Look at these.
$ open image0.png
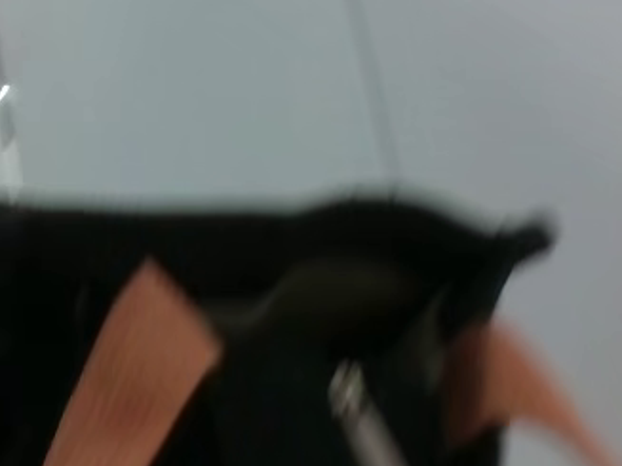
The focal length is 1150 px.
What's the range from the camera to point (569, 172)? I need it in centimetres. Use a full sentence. From the lens, point (569, 172) is about 62.1 cm away.
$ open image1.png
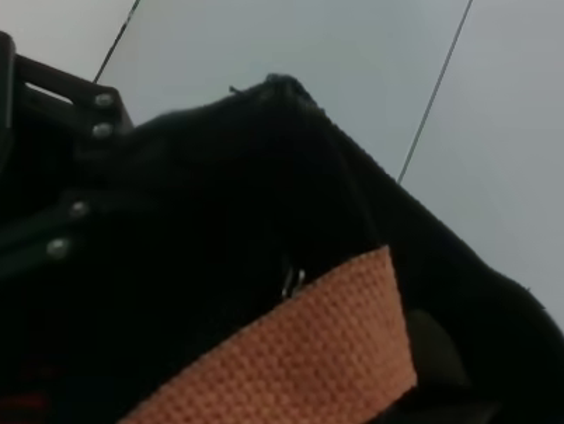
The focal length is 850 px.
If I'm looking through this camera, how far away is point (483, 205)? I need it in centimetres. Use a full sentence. Looking through the camera, point (483, 205) is about 59.7 cm away.
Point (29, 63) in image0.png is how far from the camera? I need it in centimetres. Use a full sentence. Point (29, 63) in image0.png has a depth from the camera of 88.0 cm.
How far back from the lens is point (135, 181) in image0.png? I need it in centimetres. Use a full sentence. Point (135, 181) in image0.png has a depth from the camera of 81.8 cm.
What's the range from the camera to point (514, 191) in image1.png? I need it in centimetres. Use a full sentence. Seen from the camera, point (514, 191) in image1.png lies at a depth of 59.2 cm.
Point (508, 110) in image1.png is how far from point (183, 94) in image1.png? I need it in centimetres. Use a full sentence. Going straight from point (183, 94) in image1.png to point (508, 110) in image1.png covers 29.2 cm.
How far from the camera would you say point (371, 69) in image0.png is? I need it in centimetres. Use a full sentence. Relative to the camera, point (371, 69) in image0.png sits at a depth of 69.4 cm.
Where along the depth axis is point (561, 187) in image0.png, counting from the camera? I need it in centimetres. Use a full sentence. Looking through the camera, point (561, 187) in image0.png is about 62.3 cm away.
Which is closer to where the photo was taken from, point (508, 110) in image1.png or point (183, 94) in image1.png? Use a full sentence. Point (508, 110) in image1.png and point (183, 94) in image1.png differ in depth, and the closer of them is point (508, 110) in image1.png.
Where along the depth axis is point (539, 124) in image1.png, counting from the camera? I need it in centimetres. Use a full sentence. The z-distance from the camera to point (539, 124) in image1.png is 60.4 cm.
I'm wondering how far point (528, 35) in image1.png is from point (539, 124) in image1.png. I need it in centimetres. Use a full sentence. The distance separating point (539, 124) in image1.png and point (528, 35) in image1.png is roughly 7.8 cm.
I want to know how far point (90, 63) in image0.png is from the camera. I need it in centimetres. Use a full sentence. The z-distance from the camera to point (90, 63) in image0.png is 84.0 cm.
